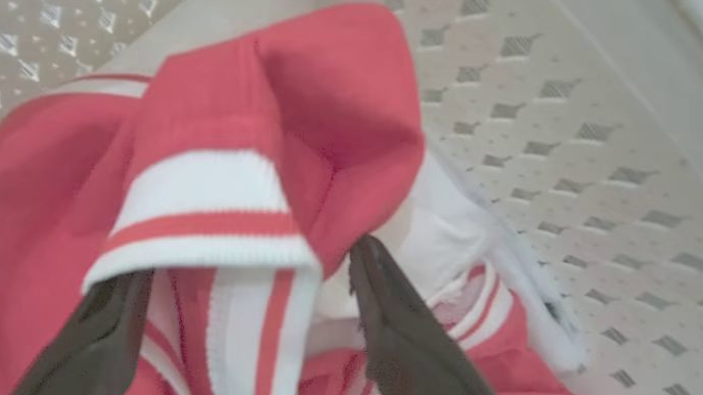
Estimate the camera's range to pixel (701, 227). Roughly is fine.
5 in
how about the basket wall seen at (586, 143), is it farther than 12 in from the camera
No
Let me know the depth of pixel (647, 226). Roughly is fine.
5 in
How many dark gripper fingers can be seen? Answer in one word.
Two
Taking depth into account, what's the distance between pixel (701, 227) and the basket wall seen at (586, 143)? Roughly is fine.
1 in
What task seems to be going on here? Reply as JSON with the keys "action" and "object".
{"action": "picking up or placing", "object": "clothing"}
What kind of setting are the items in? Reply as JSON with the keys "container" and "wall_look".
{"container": "laundry basket or bin", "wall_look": "pale, with a pattern of small slanted marks"}
